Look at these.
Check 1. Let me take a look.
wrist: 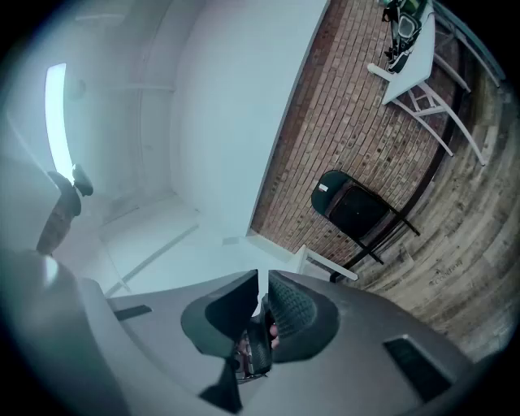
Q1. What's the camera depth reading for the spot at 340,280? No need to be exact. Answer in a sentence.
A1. That's 51 inches.

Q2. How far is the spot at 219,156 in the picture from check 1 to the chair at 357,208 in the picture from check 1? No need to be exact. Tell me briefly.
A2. Roughly 56 inches.

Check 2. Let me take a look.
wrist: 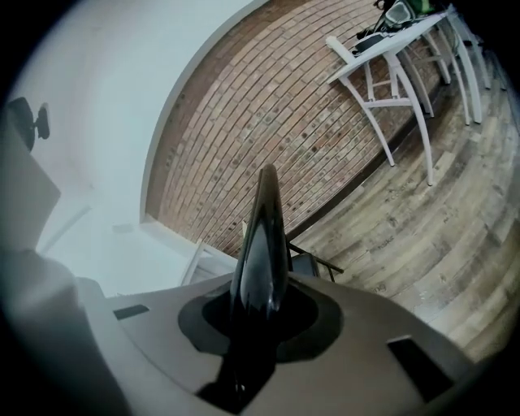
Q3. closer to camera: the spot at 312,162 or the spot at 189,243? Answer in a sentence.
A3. The spot at 312,162 is closer.

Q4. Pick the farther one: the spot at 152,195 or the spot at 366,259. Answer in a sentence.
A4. The spot at 152,195 is deeper.

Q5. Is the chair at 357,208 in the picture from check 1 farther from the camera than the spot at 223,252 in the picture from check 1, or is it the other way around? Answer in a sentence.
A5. The spot at 223,252 in the picture from check 1 is further away.

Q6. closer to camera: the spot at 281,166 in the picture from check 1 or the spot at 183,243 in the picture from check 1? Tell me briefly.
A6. the spot at 281,166 in the picture from check 1

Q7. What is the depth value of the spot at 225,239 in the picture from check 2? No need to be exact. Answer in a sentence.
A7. It's 48 inches away.

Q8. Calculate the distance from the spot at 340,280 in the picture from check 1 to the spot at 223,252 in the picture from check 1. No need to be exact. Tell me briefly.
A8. About 61 inches, straight-line.

